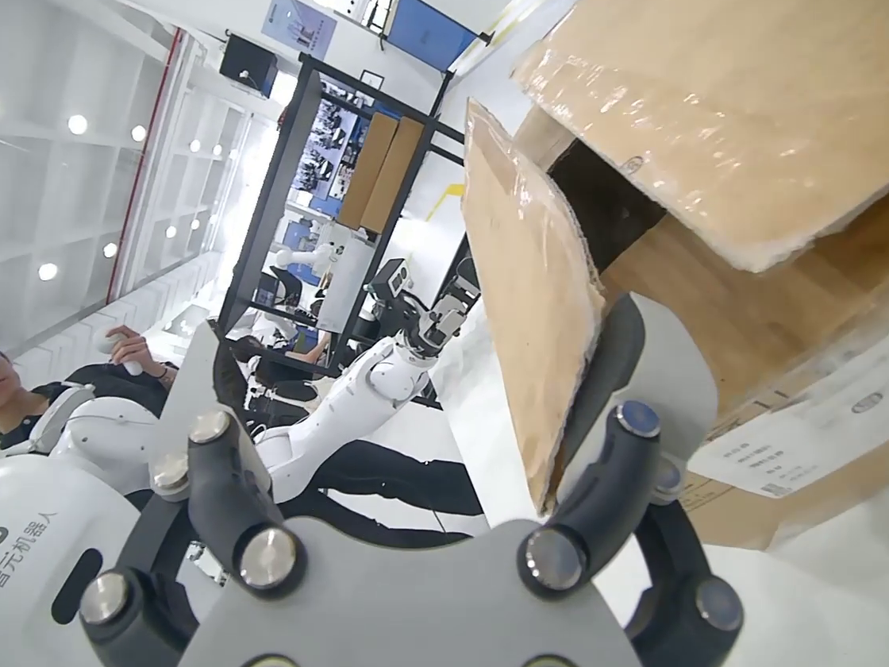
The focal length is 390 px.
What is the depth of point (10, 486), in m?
0.344
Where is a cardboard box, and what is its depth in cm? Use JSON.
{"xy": [382, 130], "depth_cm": 93.9}
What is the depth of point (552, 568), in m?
0.056
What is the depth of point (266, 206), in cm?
97.3
